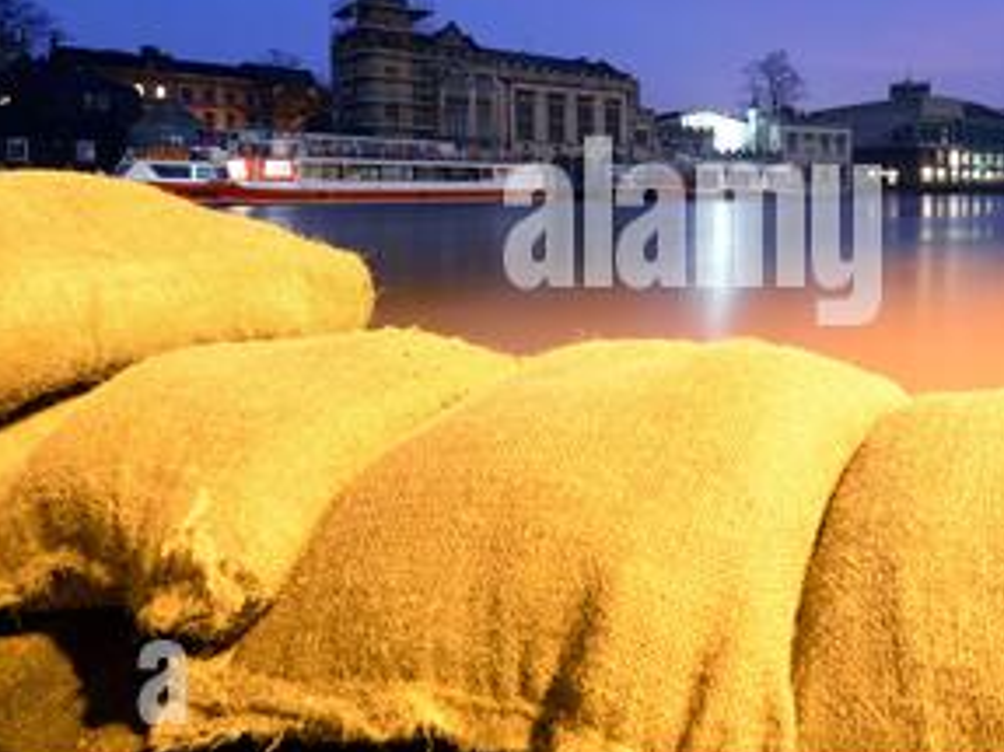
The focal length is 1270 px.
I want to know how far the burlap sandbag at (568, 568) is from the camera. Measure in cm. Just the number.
85.5

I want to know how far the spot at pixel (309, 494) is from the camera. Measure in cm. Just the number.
87.6

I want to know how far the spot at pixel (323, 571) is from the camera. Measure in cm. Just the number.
86.6

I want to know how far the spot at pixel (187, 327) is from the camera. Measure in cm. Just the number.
94.3

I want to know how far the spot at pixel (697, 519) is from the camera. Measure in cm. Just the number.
85.6

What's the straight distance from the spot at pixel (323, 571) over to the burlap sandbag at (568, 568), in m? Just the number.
0.169

